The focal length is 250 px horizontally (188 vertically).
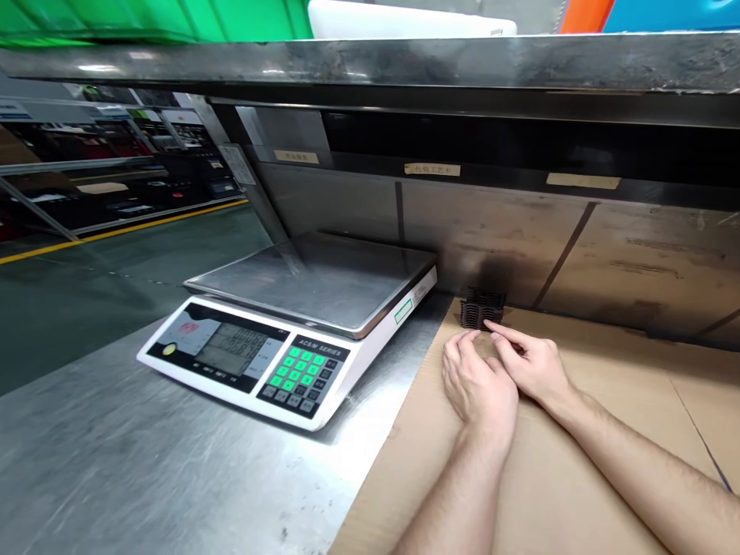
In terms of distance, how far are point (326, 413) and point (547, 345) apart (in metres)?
0.260

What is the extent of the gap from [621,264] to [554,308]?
15.5 cm

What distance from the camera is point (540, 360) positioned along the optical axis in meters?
0.242

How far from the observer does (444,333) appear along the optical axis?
1.254 ft

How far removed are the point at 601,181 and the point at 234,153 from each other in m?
0.536

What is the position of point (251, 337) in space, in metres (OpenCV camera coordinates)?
(-0.130, 0.094, 0.351)

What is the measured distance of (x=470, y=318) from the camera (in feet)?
1.185

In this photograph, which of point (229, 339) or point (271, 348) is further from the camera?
point (229, 339)

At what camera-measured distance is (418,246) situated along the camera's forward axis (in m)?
0.424

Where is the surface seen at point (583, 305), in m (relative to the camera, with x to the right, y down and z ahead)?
(0.358, 0.065, 0.332)

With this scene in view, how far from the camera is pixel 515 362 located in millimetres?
252

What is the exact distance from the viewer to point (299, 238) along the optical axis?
568mm

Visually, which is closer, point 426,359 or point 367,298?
point 367,298

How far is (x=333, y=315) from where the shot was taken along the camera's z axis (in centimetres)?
29.9

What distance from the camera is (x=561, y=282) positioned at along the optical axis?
0.328 metres

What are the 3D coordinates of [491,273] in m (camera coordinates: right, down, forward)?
(0.212, -0.009, 0.397)

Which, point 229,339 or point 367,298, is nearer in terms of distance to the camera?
point 367,298

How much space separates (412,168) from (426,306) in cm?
29.9

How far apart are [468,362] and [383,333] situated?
11.5 centimetres

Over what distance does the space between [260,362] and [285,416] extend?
0.262ft

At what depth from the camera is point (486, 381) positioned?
24.7 cm
